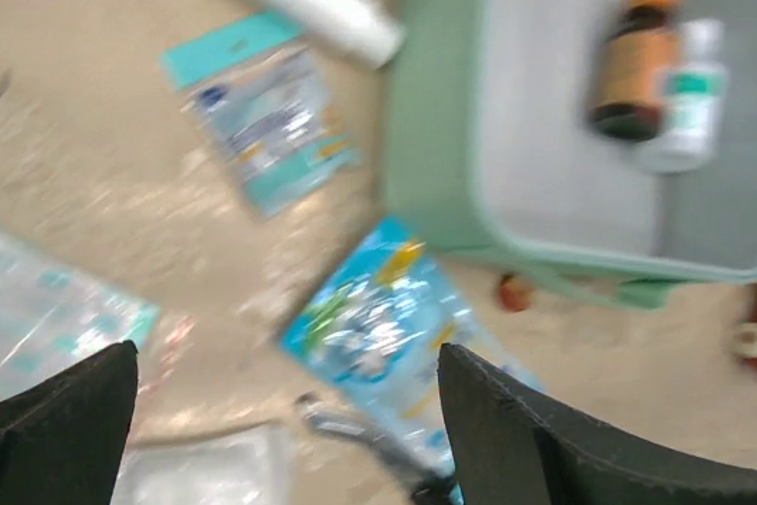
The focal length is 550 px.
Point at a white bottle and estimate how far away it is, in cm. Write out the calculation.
Position in the image: (696, 84)
Opposite edges: (668, 172), (722, 23)
Apparent size = √((722 − 668)² + (172 − 23)²) = 158 px
Physical size ≈ 11.2 cm
Distance from the camera = focal length × physical size ÷ apparent size = 550 × 11.2 ÷ 158 = 39.0 cm
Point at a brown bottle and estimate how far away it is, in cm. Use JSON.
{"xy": [642, 46], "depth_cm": 35.0}
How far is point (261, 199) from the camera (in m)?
0.288
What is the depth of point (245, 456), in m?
0.291
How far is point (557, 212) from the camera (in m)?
0.371
